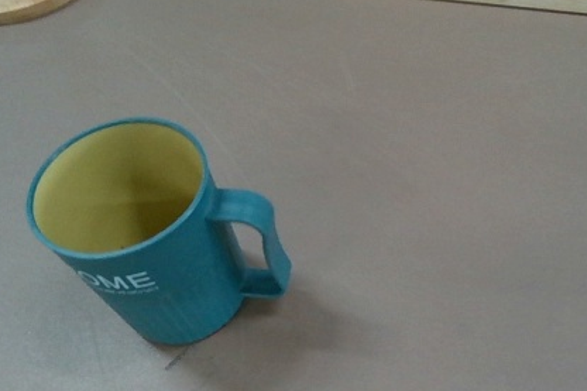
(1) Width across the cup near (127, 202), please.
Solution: Approximately 7.7 cm.
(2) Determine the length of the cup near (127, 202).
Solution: Approximately 11.8 cm.
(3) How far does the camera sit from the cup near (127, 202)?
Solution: Approximately 30.3 cm.
